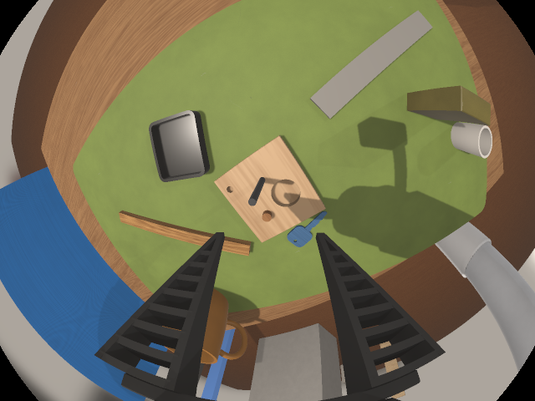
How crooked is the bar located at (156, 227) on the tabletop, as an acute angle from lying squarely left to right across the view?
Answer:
8°
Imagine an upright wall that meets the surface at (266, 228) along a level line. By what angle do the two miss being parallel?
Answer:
90°
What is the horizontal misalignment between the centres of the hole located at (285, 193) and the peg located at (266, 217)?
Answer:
3 cm
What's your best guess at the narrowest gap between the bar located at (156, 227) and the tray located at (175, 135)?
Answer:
6 cm
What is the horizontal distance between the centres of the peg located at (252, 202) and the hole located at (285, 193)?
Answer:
3 cm
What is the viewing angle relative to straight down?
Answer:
24°
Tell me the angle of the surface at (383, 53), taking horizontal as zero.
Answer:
0°
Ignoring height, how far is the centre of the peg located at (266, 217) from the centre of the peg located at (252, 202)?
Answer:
4 cm
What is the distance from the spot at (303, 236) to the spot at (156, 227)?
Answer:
19 cm
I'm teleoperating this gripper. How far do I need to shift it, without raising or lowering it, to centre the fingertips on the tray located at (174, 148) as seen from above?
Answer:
11 cm
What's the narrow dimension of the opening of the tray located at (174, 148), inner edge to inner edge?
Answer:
5 cm
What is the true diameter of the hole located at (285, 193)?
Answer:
3 cm
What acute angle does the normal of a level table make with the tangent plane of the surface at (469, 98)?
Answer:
90°
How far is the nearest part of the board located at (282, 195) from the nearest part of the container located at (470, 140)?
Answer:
19 cm
